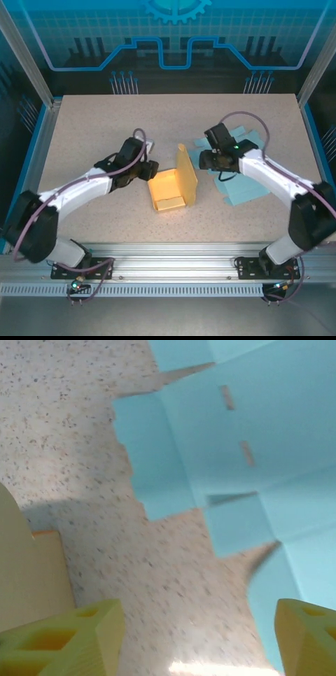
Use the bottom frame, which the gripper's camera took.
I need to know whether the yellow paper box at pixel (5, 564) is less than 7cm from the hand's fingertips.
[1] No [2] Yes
1
